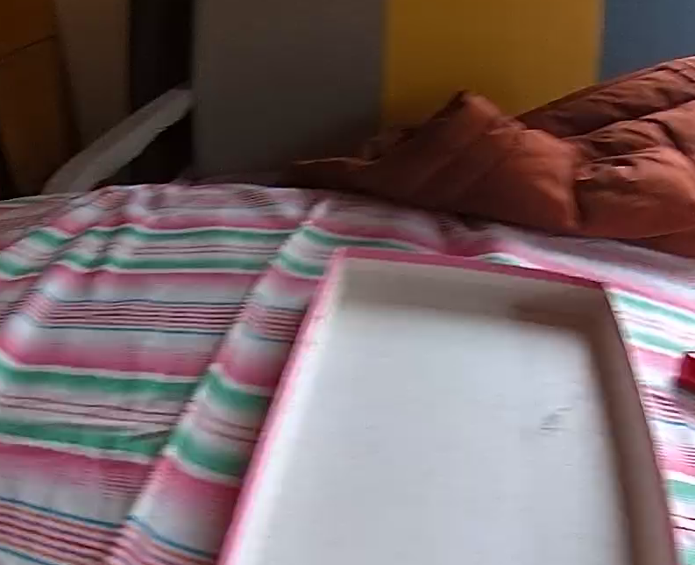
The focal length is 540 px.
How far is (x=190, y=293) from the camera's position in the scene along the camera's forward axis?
39.4 cm

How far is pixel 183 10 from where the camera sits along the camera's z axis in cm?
100.2

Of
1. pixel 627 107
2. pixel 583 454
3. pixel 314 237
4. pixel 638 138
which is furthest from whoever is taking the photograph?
pixel 627 107

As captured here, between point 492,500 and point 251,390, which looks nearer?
point 492,500

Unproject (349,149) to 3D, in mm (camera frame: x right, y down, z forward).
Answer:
(2, -261, 1029)

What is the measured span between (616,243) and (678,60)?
42.3 cm

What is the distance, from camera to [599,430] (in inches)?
10.66

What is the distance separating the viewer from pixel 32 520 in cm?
23.5

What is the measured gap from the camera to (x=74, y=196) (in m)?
0.586

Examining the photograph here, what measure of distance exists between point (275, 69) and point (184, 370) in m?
0.812

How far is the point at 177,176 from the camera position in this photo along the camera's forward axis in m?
1.122

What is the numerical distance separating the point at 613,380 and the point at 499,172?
0.699 ft

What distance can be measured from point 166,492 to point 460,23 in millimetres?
919

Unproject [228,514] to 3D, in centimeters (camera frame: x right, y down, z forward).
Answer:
(-5.8, 10.9, 23.6)

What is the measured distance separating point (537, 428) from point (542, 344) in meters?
0.074

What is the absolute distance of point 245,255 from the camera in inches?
16.96

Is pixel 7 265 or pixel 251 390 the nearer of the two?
pixel 251 390

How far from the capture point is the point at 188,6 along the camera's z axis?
996 millimetres

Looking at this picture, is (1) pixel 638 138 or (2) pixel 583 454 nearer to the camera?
(2) pixel 583 454

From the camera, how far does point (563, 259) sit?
428 mm

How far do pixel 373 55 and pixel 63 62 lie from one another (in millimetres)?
903

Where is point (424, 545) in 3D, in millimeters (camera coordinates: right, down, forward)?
(35, 116, 218)

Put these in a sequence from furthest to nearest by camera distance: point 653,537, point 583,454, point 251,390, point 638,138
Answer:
1. point 638,138
2. point 251,390
3. point 583,454
4. point 653,537
